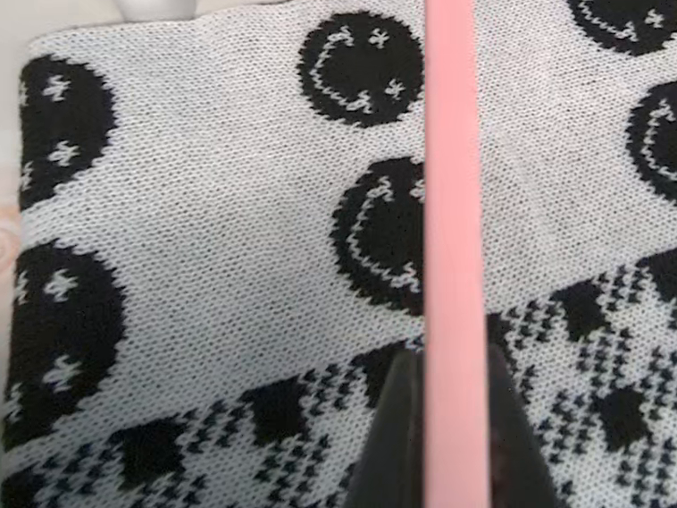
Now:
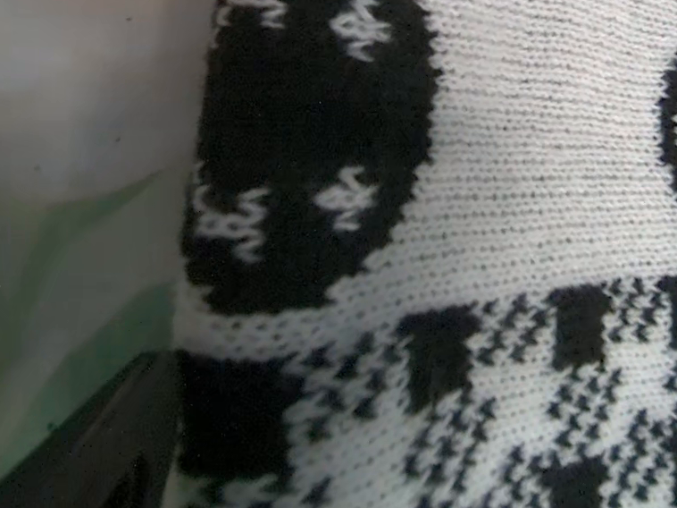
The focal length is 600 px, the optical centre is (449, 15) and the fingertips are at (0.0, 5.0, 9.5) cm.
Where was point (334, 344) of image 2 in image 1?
[60, 454]
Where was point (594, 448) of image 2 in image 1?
[307, 499]
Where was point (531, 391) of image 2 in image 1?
[239, 465]
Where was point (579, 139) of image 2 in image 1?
[262, 285]
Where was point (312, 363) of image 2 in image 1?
[47, 466]
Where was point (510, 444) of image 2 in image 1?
[223, 504]
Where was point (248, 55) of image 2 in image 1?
[16, 321]
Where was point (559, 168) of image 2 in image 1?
[245, 310]
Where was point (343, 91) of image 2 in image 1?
[53, 320]
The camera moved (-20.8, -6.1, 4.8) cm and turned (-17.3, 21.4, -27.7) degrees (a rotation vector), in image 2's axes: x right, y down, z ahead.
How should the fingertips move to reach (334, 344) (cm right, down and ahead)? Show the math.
Match in image 1: (60, 454)
Lens distortion: small
With the camera's turn undone = (60, 454) rotated by (17.3, -21.4, 27.7) degrees = (-477, 12)
Parallax in x = -477 - 334 = -811 px
Pixels from centre = -477 - 449 = -926 px
Depth = (focal length * move right - pixels from centre * move ahead) / parallax = (600 * (-20.8) - (-926) * 4.8) / (-811) = (-12480 - (-4444.8)) / (-811) = -8035.2 / (-811) = 9.9 cm
Right of the camera ~ -1.9 cm
Down from the camera ~ 5.1 cm
From the fingertips = (right, down, depth) - fingertips = (-1.9, 5.1, 9.9) - (0.0, 5.0, 9.5) = (-1.9, 0.1, 0.4) cm
Between the fingers? yes
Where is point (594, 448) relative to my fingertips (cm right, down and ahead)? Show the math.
Match in image 1: (307, 499)
Lens distortion: small
With the camera's turn undone = (307, 499) rotated by (17.3, -21.4, 27.7) degrees = (-105, 156)
Parallax in x = -105 - 594 = -699 px
Pixels from centre = -105 - 449 = -554 px
Depth = (focal length * move right - pixels from centre * move ahead) / parallax = (600 * (-20.8) - (-554) * 4.8) / (-699) = (-12480 - (-2659.2)) / (-699) = -9820.8 / (-699) = 14.0 cm
Right of the camera ~ 3.4 cm
Down from the camera ~ 9.4 cm
From the fingertips = (right, down, depth) - fingertips = (3.4, 9.4, 14.0) - (0.0, 5.0, 9.5) = (3.4, 4.4, 4.5) cm
Between the fingers? no
